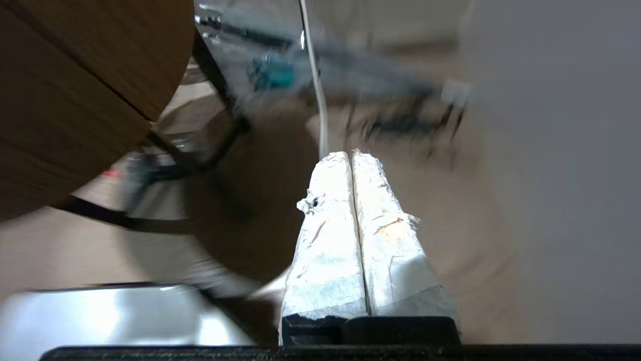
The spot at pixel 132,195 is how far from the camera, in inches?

Maybe 29.8 in.

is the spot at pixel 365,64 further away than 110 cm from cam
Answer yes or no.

No.

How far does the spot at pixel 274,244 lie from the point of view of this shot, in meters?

Depth: 0.707 m.

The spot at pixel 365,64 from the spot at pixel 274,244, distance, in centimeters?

About 43.8 cm.

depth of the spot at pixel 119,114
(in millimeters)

About 269 mm from the camera.

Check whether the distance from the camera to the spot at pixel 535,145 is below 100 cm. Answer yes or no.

Yes.

